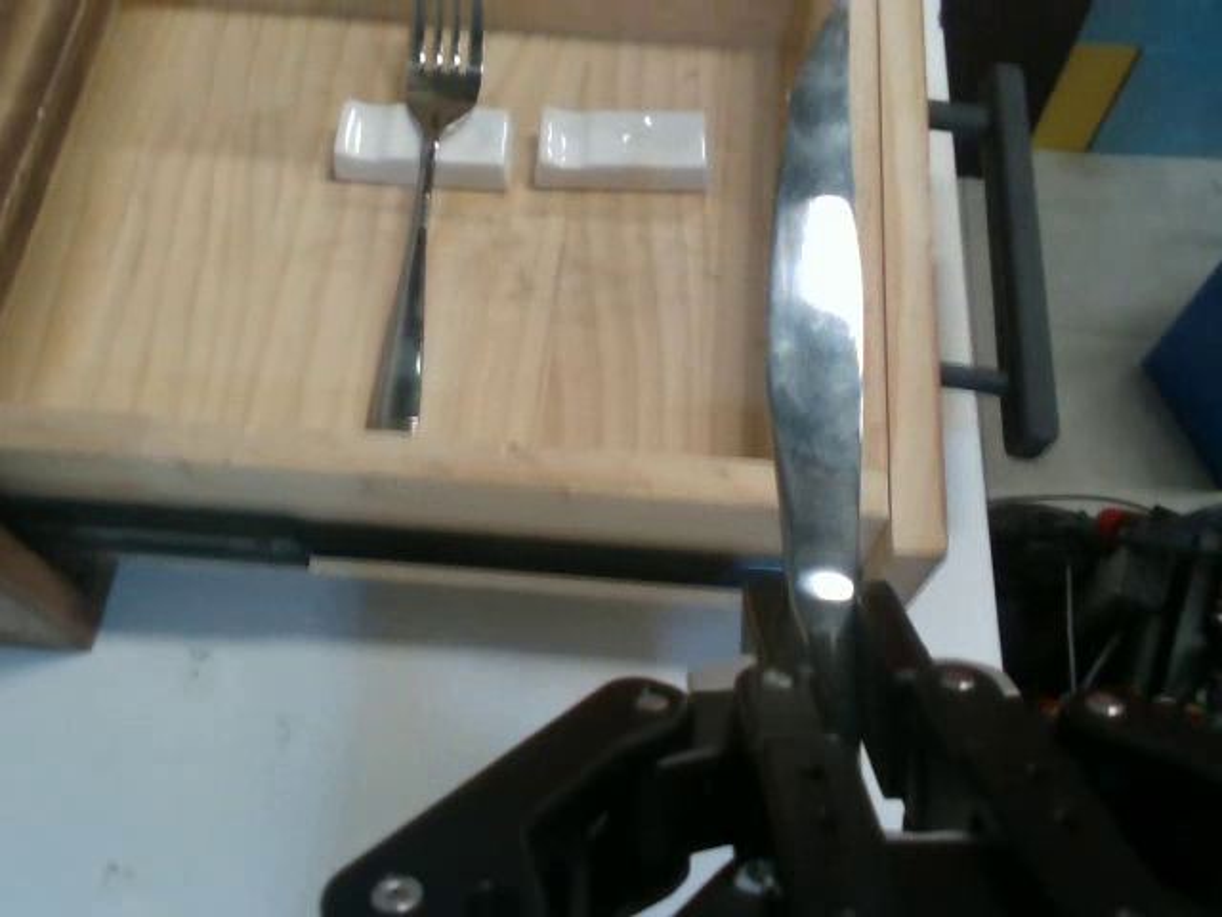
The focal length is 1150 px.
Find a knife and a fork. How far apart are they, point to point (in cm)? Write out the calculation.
Knife: pixel (816, 297), depth: about 17.7 cm
Fork: pixel (443, 85), depth: about 50.7 cm
Offset in the image plane: about 17.3 cm
Depth offset = 50.7 - 17.7 = 33.0 cm
Distance = sqrt(offset in the image plane^2 + depth offset^2) = sqrt(17.3^2 + 33.0^2) = 37.3 cm
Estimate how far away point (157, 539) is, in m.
0.395
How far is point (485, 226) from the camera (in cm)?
50.4
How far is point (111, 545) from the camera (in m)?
0.399
